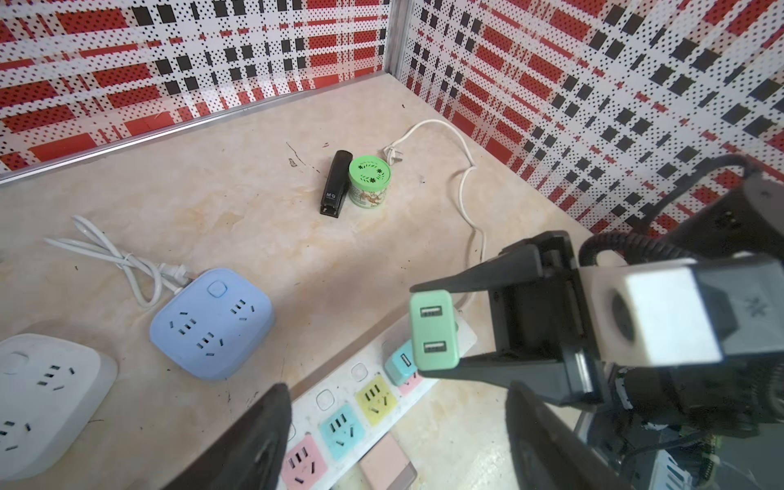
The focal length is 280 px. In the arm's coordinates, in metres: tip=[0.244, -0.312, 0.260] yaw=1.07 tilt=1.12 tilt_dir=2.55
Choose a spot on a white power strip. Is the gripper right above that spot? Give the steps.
White power strip: at (311, 470)
Where the gripper would land: (353, 444)
Gap right in the picture ~ -0.037 m
Gap up in the picture ~ -0.018 m
Picture right, in the arm's axes = (cos(yaw), sin(yaw)) = (cos(1.07), sin(1.07)) = (0.480, 0.877)
Picture up, in the arm's axes = (-sin(yaw), cos(yaw)) = (-0.877, 0.480)
Move = gap right * picture right + gap up * picture up = -0.037 * (0.480, 0.877) + (-0.018) * (-0.877, 0.480) = (-0.002, -0.041) m
Goal = tip + move = (0.244, -0.312) + (-0.002, -0.041) = (0.242, -0.353) m
Distance to move = sqrt((-0.002)**2 + (-0.041)**2) = 0.041 m
Lined up (within 0.02 m)? 0.041 >= 0.02, so no
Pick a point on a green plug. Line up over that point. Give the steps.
Green plug: at (431, 310)
Where the gripper would land: (353, 444)
Gap right in the picture ~ 0.028 m
Gap up in the picture ~ 0.049 m
Picture right, in the arm's axes = (cos(yaw), sin(yaw)) = (cos(1.07), sin(1.07)) = (0.480, 0.877)
Picture up, in the arm's axes = (-sin(yaw), cos(yaw)) = (-0.877, 0.480)
Move = gap right * picture right + gap up * picture up = 0.028 * (0.480, 0.877) + 0.049 * (-0.877, 0.480) = (-0.030, 0.048) m
Goal = tip + move = (0.244, -0.312) + (-0.030, 0.048) = (0.214, -0.264) m
Distance to move = sqrt((-0.030)**2 + 0.048**2) = 0.057 m
Lined up already (within 0.02 m)? 0.057 >= 0.02, so no
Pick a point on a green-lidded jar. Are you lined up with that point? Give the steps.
Green-lidded jar: at (368, 169)
Where the gripper would land: (353, 444)
Gap right in the picture ~ -0.005 m (as if seen from straight overhead; perspective puts the point's pixel right of the landing spot)
Gap up in the picture ~ 0.340 m
Picture right, in the arm's axes = (cos(yaw), sin(yaw)) = (cos(1.07), sin(1.07)) = (0.480, 0.877)
Picture up, in the arm's axes = (-sin(yaw), cos(yaw)) = (-0.877, 0.480)
Move = gap right * picture right + gap up * picture up = -0.005 * (0.480, 0.877) + 0.340 * (-0.877, 0.480) = (-0.301, 0.159) m
Goal = tip + move = (0.244, -0.312) + (-0.301, 0.159) = (-0.057, -0.153) m
Distance to move = sqrt((-0.301)**2 + 0.159**2) = 0.340 m
Lined up (within 0.02 m)? 0.340 >= 0.02, so no
